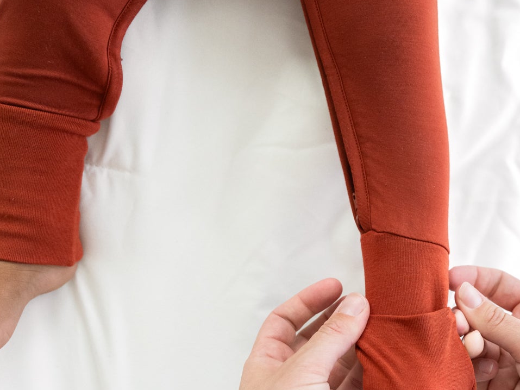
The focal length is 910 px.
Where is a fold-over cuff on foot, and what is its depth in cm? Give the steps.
Location: (31, 182)
Opposite edges: (26, 108), (37, 263)
Apparent size = sqrt((37 - 26)^2 + (263 - 108)^2) = 155 px
True size: about 9.1 cm
Distance = focal length * true size / apparent size = 910 * 9.1 / 155 = 53.4 cm
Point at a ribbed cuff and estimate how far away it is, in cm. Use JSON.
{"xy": [412, 332], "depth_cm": 50.8}
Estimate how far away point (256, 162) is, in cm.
59.3
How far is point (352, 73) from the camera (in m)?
0.542
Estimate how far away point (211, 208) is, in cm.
58.6
